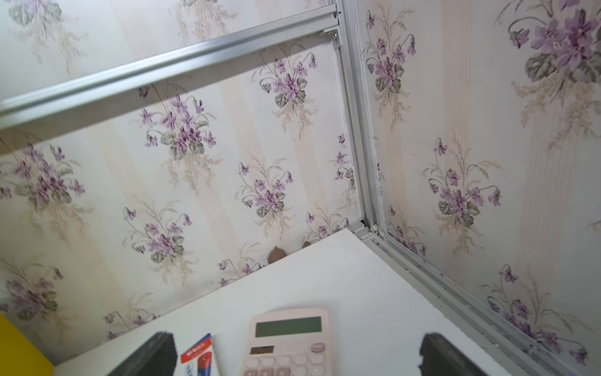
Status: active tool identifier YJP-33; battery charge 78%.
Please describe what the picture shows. The picture shows a white surface holding a few items, enclosed by floral-patterned walls and metal framing, with dark gripper tips visible at the lower edge.
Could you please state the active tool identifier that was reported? The reported active tool identifier is YJP-33.
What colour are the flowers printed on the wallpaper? Purple.
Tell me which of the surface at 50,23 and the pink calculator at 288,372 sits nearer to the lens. pink calculator at 288,372
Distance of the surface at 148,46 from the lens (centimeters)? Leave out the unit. 40.2
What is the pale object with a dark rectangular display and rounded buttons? It is a calculator.
